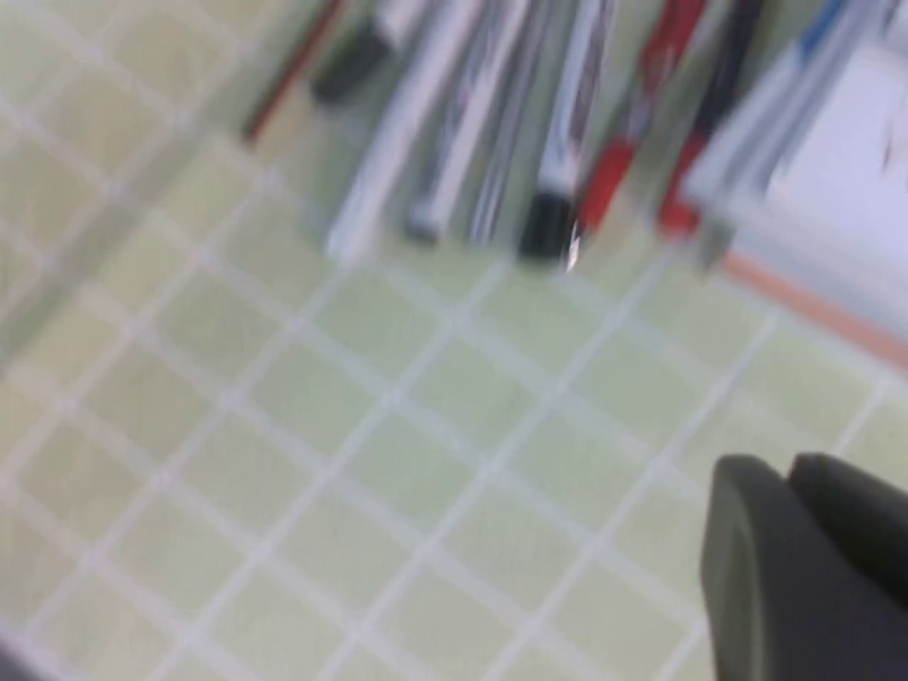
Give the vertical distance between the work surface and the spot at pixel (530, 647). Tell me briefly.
It's 0 mm up.
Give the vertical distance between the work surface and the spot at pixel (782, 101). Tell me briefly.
Its height is 51 mm.
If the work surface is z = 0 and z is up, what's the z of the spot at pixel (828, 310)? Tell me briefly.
It's 16 mm up.
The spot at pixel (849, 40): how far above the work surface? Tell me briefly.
Its height is 58 mm.
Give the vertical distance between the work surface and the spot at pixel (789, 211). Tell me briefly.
It's 56 mm up.
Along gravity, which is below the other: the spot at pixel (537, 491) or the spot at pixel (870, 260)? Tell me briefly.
It's the spot at pixel (537, 491).
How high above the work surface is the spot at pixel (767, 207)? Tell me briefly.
Its height is 54 mm.
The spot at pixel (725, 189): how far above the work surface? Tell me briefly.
It's 48 mm up.
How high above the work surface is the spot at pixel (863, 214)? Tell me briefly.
It's 60 mm up.
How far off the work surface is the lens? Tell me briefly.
The camera is at 329 mm.
